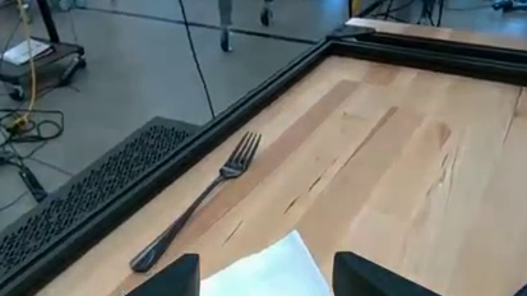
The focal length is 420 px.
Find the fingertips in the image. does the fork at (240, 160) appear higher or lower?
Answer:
Higher
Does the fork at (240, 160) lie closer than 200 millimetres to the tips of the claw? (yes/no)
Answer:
No
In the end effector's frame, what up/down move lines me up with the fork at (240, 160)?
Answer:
Down: 56 millimetres
